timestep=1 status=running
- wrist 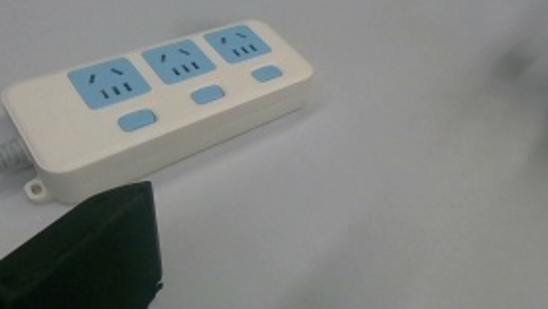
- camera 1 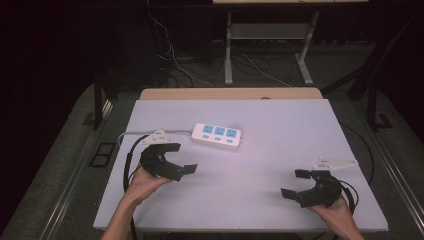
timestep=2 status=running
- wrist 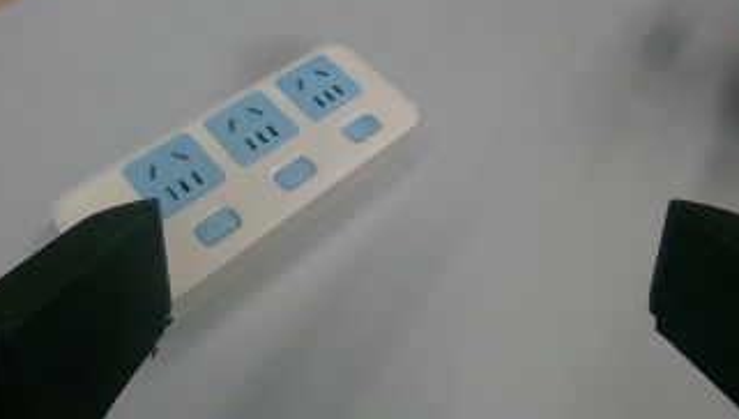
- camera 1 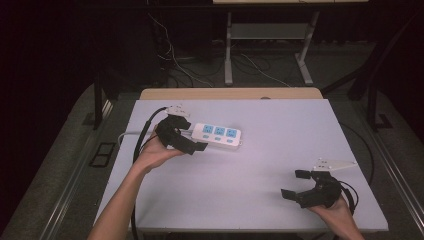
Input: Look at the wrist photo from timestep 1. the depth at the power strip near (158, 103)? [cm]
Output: 24.5
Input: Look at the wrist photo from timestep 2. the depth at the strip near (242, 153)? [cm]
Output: 22.9
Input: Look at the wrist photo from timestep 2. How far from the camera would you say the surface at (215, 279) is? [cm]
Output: 21.0
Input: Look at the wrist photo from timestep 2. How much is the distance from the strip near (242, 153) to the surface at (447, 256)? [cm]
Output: 11.1
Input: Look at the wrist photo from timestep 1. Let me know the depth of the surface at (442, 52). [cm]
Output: 36.9
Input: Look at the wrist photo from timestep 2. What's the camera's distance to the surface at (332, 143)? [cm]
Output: 23.8
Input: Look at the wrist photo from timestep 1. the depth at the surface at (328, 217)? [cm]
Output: 24.2
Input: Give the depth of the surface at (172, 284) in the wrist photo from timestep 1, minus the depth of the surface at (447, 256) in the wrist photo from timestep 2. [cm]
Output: -4.2
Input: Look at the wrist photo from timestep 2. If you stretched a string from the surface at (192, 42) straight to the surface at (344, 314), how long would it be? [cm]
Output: 18.9
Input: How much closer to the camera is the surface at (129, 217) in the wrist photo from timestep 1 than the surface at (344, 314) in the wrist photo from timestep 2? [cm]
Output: 14.9
